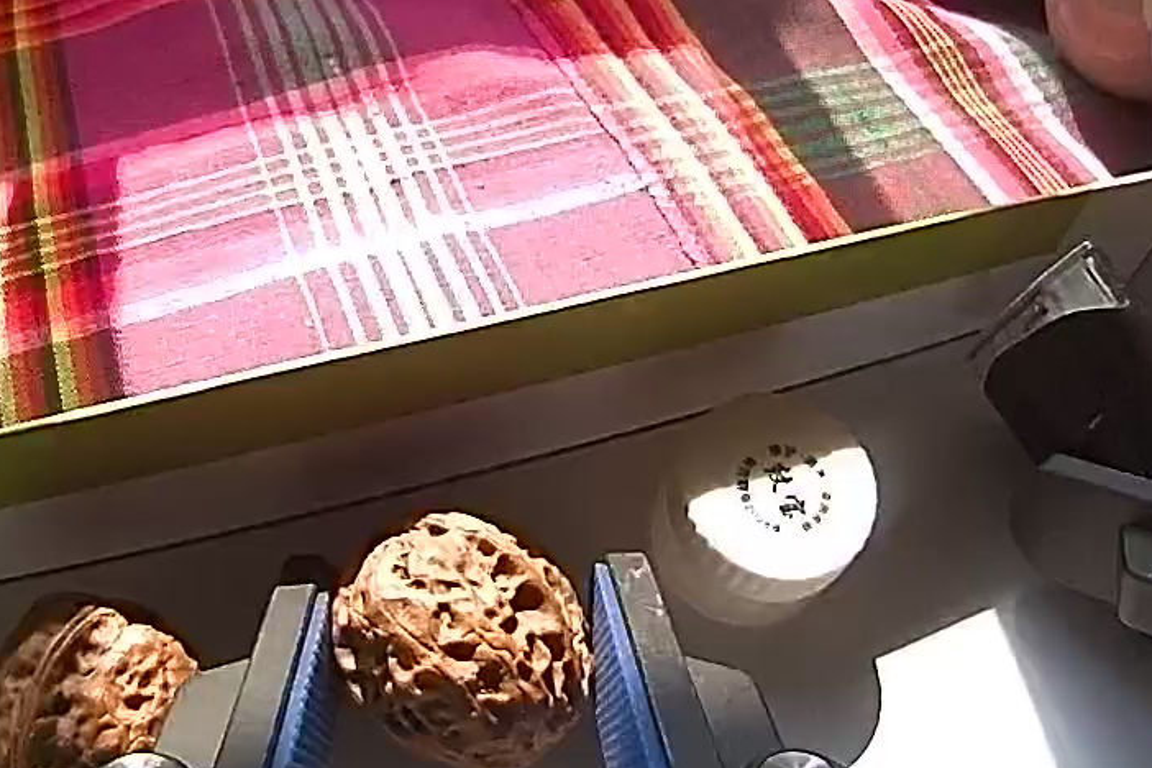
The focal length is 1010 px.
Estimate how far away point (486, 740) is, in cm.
10.2
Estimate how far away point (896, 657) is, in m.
0.13
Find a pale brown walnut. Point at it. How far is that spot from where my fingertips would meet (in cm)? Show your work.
Where the fingertips would meet: pixel (461, 591), depth: about 13.1 cm
Pale brown walnut: pixel (460, 630), depth: about 10.2 cm
Ahead = object depth - fingertip depth = 10.2 - 13.1 = -2.9 cm
Right of the fingertips: about 0.0 cm
Down from the fingertips: about -0.3 cm
Straight-line distance = sqrt(ahead^2 + right^2 + down^2) = sqrt((-2.9)^2 + 0.0^2 + (-0.3)^2) = 2.9 cm
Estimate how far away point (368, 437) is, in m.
0.12
